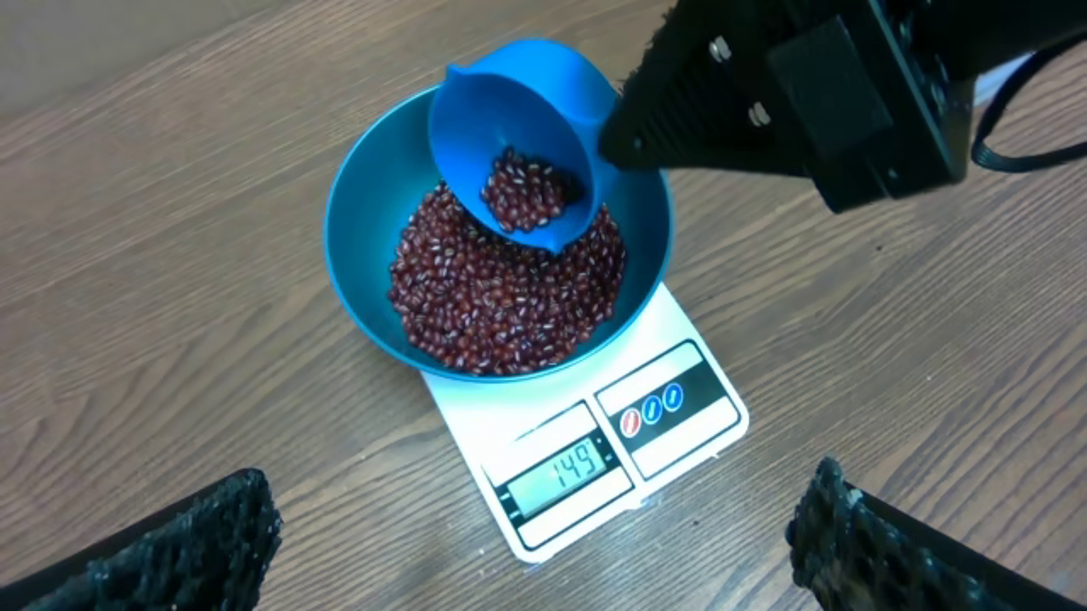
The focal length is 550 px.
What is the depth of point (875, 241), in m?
0.370
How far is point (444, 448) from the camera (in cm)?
32.4
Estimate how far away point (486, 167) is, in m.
0.275
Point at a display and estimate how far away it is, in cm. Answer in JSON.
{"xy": [571, 467], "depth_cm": 30.3}
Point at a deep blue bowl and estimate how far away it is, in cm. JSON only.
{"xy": [386, 177], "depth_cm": 30.2}
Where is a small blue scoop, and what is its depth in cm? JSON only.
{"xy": [496, 100], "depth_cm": 24.7}
